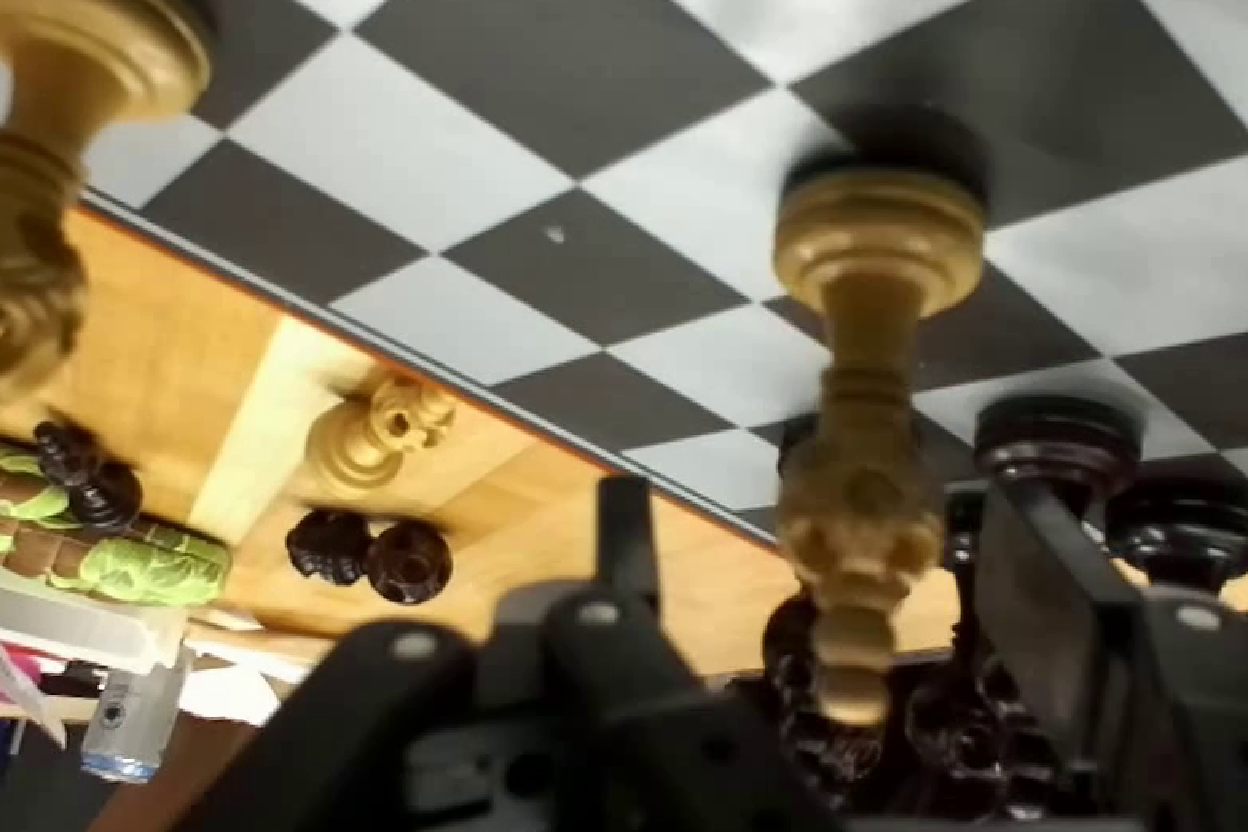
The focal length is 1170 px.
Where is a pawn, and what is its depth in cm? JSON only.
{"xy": [410, 563], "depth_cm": 44.7}
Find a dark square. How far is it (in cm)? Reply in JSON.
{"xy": [529, 26], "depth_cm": 14.1}
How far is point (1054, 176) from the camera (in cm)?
14.7
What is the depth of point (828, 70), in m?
0.138
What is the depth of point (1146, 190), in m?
0.146
